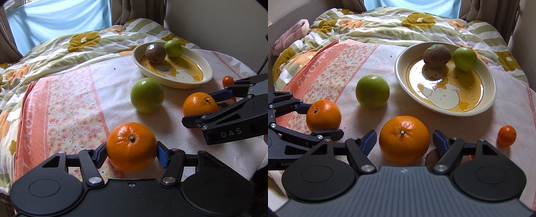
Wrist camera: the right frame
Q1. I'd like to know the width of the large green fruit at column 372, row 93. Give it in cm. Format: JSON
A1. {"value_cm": 5.3}

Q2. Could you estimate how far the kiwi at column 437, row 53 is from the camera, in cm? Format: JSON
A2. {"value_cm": 21.9}

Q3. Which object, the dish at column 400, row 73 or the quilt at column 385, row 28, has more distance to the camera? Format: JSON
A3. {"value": "quilt"}

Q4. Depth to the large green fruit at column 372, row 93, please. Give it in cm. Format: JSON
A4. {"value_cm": 17.4}

